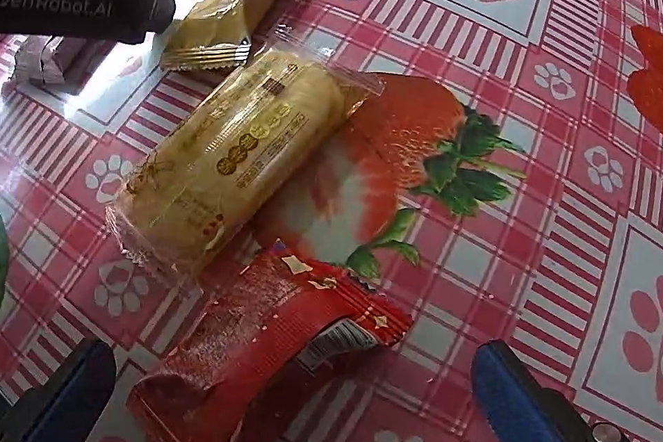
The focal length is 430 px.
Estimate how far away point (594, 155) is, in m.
0.126
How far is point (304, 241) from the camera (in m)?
0.124
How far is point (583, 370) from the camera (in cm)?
10.2
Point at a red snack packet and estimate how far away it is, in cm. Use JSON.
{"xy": [260, 343], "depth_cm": 9.9}
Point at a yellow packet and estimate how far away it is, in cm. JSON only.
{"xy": [215, 171], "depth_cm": 12.0}
